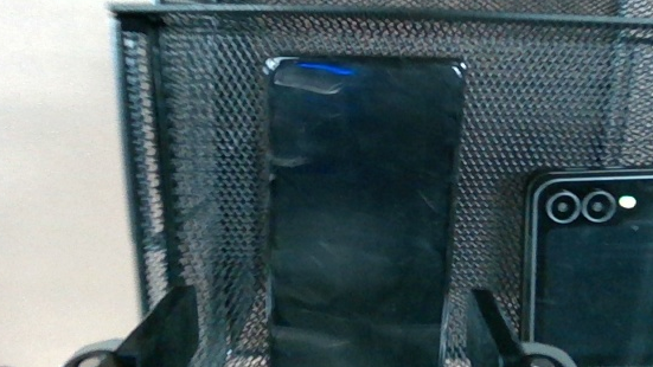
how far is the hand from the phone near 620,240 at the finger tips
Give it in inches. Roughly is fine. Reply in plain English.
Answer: Right now, the phone near 620,240 is 4 inches from the gripper tips.
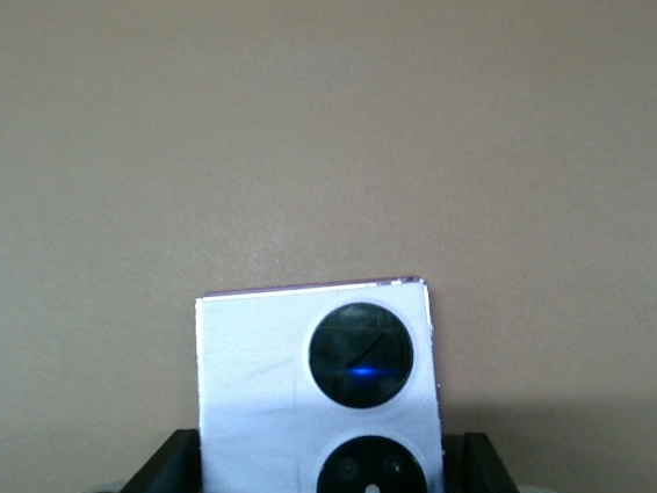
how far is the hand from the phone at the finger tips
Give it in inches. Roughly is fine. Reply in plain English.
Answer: Right now, the phone is 1 inch from the gripper tips.
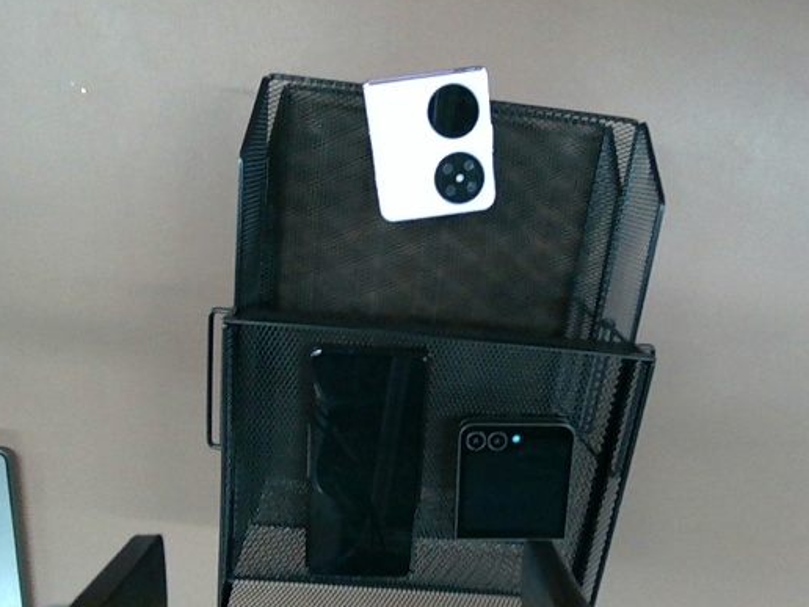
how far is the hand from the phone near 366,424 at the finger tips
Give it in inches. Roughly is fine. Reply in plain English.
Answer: Right now, the phone near 366,424 is 8 inches from the gripper tips.
